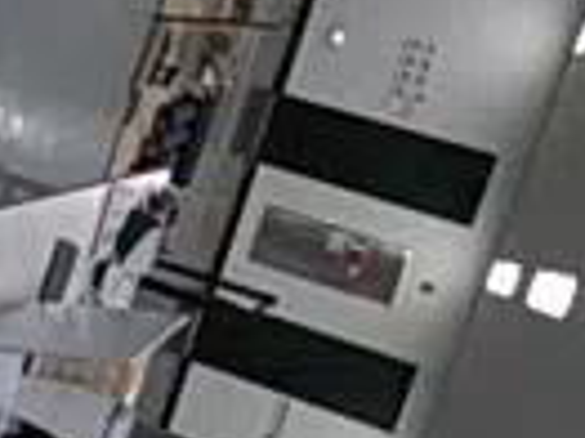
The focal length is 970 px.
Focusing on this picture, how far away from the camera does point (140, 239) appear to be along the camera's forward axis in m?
1.831

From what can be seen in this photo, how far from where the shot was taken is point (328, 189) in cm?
1019.2

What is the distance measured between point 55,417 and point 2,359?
20.3 centimetres

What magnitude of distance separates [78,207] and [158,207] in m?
0.455

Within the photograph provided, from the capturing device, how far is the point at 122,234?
1785 millimetres

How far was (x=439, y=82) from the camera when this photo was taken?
33.290ft

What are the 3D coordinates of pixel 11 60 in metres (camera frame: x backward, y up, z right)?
(-3.069, 0.522, -0.906)

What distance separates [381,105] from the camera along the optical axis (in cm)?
1015.6

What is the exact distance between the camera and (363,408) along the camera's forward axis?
1017.7 cm

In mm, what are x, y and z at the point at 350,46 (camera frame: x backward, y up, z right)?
(-10145, 1692, 504)

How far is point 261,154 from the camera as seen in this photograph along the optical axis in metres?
10.193

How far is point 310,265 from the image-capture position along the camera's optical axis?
33.432 ft

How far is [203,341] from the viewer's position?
1015.7 cm

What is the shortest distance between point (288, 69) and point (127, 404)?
348.37 inches

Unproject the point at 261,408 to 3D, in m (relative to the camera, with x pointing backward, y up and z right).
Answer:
(-10.153, -1.968, -0.342)
